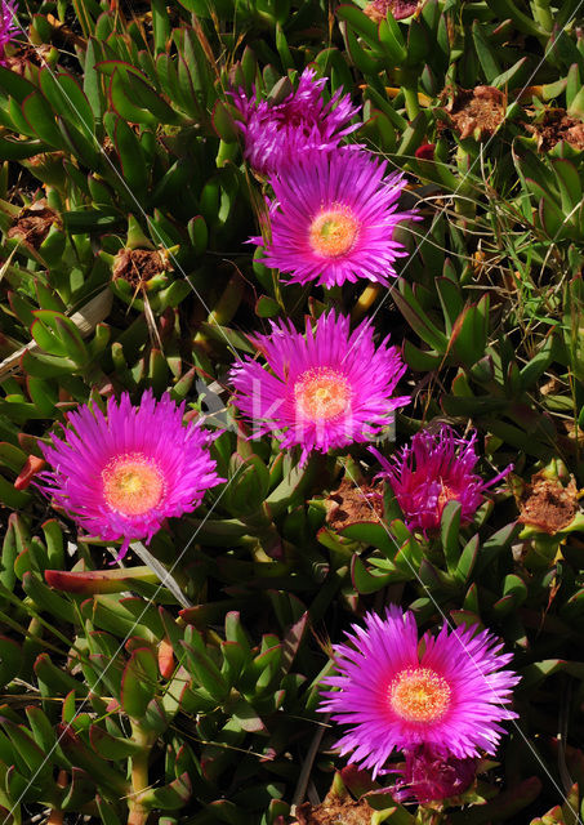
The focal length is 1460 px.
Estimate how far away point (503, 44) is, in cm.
81.8
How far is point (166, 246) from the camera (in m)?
0.748
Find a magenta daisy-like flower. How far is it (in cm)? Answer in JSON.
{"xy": [418, 691], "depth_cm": 62.2}
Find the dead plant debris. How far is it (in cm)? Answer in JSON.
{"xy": [548, 503], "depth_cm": 67.2}
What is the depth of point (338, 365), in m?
0.686
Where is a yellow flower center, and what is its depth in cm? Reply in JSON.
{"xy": [133, 484], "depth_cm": 64.8}
